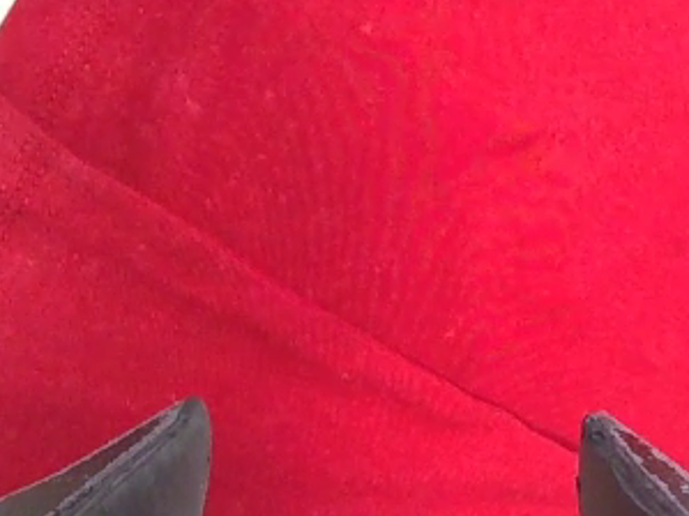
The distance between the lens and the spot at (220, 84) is 28.6 centimeters.
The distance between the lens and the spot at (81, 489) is 10.4 centimeters.
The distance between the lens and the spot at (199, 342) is 28.6 centimeters.
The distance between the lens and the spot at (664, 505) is 9.7 centimeters.
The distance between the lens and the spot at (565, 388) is 35.7 centimeters.
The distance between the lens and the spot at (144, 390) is 28.0 centimeters.
